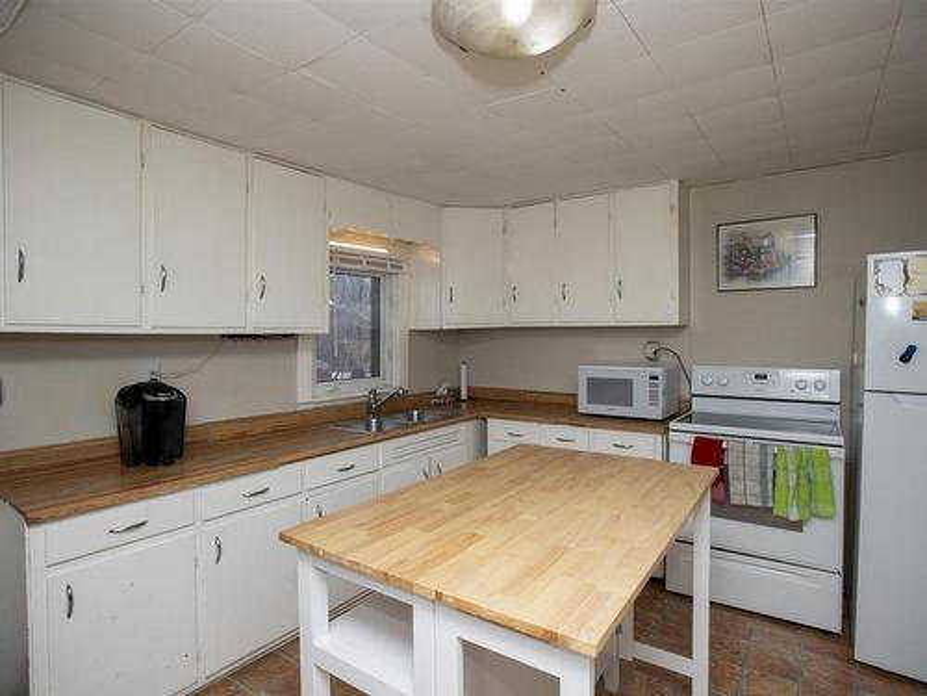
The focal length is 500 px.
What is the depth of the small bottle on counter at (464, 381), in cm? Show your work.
Opposite edges: (464, 361), (463, 401)
Actual span ≈ 32.4 cm
Apparent span = sqrt((464 - 463)^2 + (401 - 361)^2) = 40 px
Distance = focal length * actual span / apparent span = 500 * 32.4 / 40 = 405.0 cm
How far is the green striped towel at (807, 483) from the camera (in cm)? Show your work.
Opposite edges: (803, 446), (803, 521)
Actual span ≈ 35.1 cm
Apparent span = 521 - 446 = 75 px
Distance = focal length * actual span / apparent span = 500 * 35.1 / 75 = 234.0 cm
